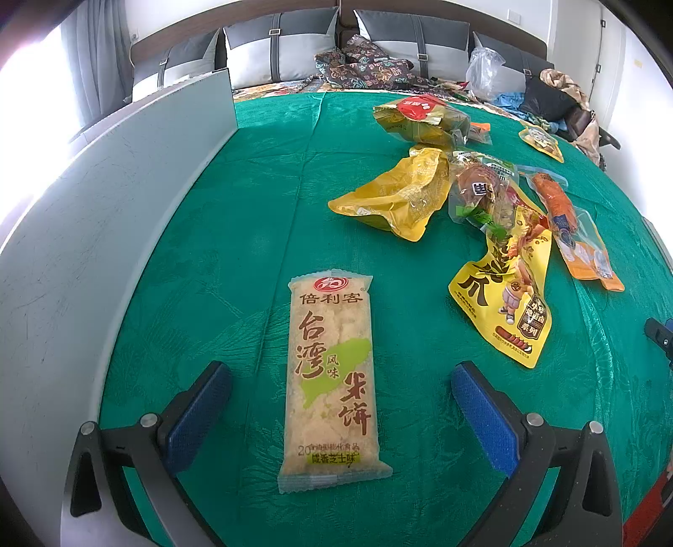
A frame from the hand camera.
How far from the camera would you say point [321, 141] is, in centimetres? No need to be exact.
About 25 cm.
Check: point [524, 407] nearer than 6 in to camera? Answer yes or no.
Yes.
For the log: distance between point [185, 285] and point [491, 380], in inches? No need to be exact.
About 7 in.
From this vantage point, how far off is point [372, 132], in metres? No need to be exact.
About 0.27 m.
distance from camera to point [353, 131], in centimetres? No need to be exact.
About 27 cm.
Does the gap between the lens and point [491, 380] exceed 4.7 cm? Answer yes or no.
Yes.
